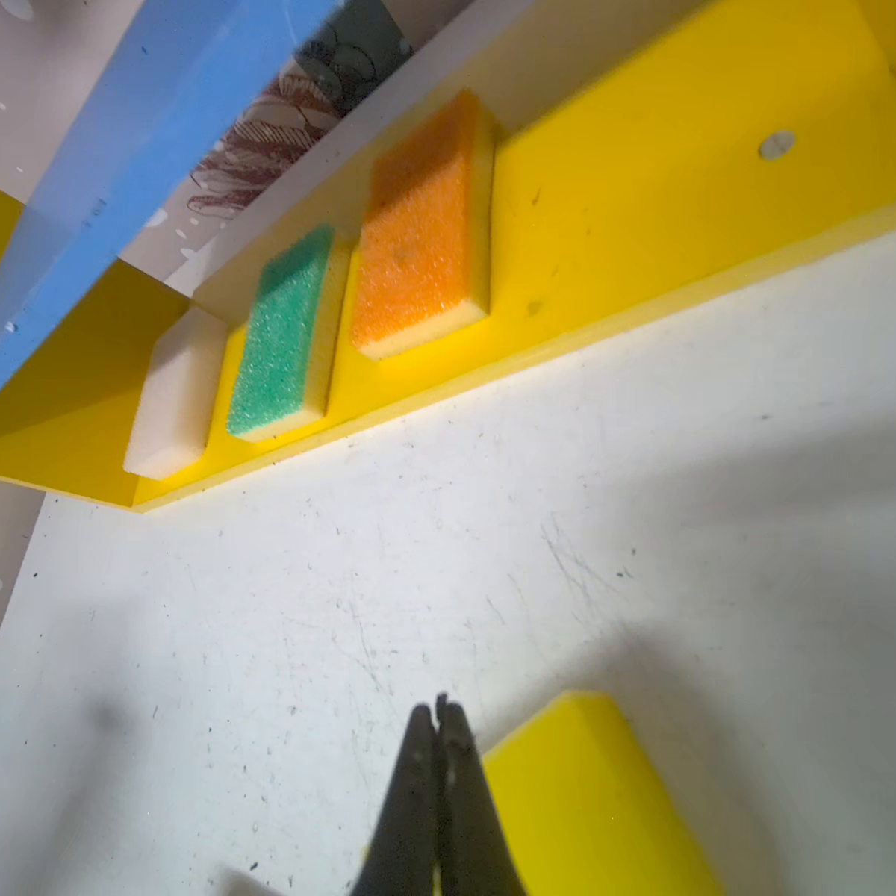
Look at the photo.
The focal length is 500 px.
Question: If something is placed just right of the green sponge @ 283,381 in the picture, is it on the side of the green sponge @ 283,381 that faces the orange sponge @ 422,290?
Answer: Yes

Question: If I drag the orange sponge @ 422,290 straight away from the green sponge @ 283,381, which way does it move in the image, right or left?
Answer: Right

